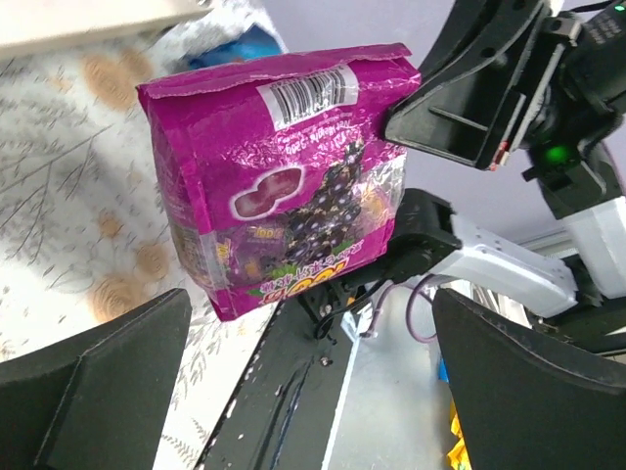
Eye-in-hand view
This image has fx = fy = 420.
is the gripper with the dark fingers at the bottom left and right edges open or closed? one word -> Open
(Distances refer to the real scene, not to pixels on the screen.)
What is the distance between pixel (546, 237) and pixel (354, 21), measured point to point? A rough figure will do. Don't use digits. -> fifty-one centimetres
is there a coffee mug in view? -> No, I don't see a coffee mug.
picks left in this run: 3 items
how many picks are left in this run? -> 3 items left
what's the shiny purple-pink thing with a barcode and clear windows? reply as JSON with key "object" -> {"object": "candy bag"}
